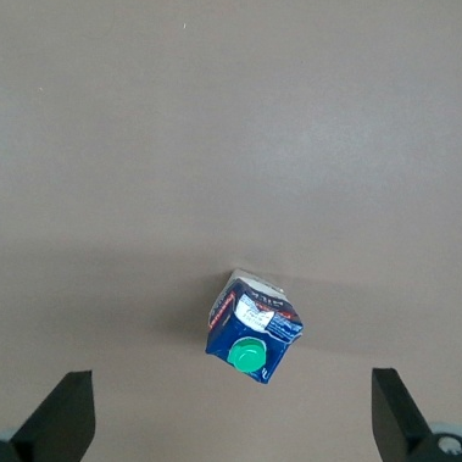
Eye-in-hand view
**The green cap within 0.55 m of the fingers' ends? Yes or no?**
yes

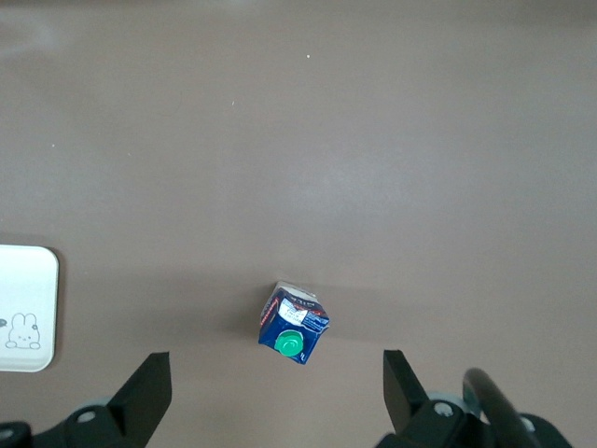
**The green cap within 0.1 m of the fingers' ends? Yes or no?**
no

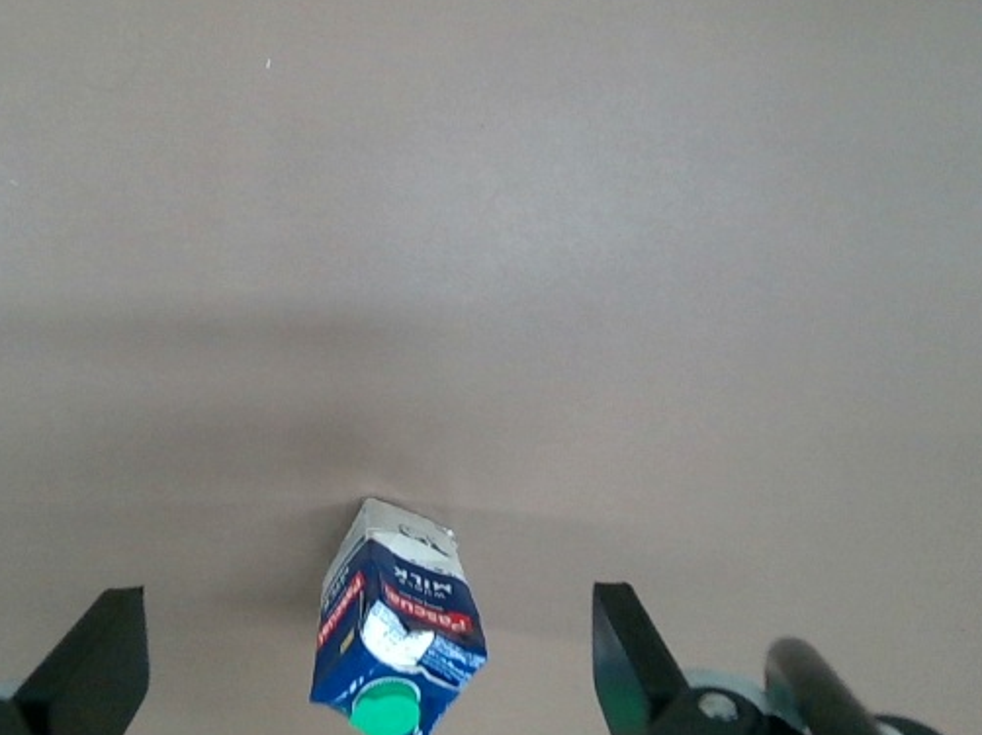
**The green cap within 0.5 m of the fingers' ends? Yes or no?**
yes

